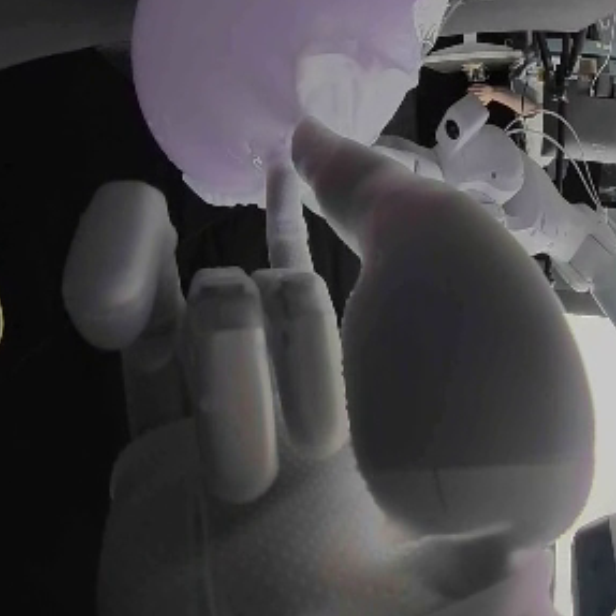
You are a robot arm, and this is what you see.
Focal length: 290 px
How far back from the lens is the point at <582, 284>?
341 mm.

What is the distance between the point at <299, 26> and the point at <468, 106>, measured point to point?
202 mm.

Distance, the point at <582, 284> to the point at <162, 74>?
583 mm.

From the point at <565, 63>, how far is the point at <406, 22>?
807 mm.

What is the distance between the camera and the point at <468, 106>?
213 mm.

